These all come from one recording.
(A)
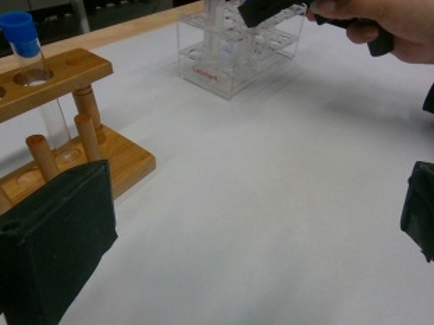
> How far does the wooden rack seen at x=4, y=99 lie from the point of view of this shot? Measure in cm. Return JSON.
{"value_cm": 17}
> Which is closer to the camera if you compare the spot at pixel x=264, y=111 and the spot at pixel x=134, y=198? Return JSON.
{"value": "spot at pixel x=134, y=198"}
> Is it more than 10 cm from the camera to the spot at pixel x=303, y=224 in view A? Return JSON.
{"value": true}
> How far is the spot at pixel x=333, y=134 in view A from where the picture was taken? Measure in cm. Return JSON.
{"value_cm": 31}
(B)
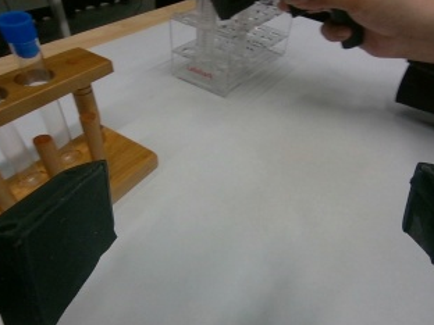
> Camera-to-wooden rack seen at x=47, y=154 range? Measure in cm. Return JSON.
{"value_cm": 17}
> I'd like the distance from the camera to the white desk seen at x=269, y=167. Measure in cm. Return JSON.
{"value_cm": 27}
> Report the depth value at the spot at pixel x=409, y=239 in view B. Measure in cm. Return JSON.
{"value_cm": 22}
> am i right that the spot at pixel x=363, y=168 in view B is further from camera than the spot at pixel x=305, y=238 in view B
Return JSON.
{"value": true}
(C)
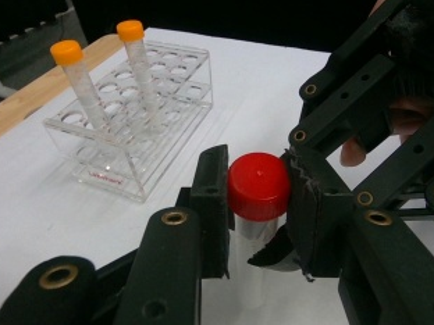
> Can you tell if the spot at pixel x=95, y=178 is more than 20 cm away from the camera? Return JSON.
{"value": true}
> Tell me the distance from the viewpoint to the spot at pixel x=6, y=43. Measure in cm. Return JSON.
{"value_cm": 200}
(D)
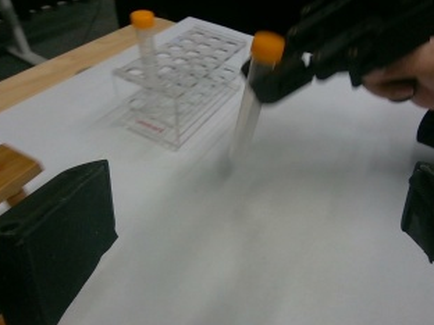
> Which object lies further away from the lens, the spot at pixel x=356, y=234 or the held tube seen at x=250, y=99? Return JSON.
{"value": "spot at pixel x=356, y=234"}
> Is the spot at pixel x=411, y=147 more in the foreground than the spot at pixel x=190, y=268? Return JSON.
{"value": false}
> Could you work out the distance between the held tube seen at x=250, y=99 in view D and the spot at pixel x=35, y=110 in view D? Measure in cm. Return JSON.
{"value_cm": 29}
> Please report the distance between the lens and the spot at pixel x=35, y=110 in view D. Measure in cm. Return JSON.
{"value_cm": 37}
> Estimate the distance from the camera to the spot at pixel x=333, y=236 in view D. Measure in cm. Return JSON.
{"value_cm": 27}
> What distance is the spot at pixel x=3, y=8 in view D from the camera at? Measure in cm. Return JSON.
{"value_cm": 144}
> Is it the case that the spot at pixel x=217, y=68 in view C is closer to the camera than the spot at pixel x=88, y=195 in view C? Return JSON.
{"value": false}
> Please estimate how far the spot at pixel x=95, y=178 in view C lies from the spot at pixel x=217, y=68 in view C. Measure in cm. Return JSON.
{"value_cm": 23}
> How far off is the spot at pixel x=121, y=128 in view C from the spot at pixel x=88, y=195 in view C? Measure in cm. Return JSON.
{"value_cm": 9}
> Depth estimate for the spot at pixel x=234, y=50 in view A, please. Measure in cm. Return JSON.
{"value_cm": 31}
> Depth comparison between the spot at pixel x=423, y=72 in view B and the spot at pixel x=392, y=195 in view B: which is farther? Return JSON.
{"value": "spot at pixel x=423, y=72 in view B"}
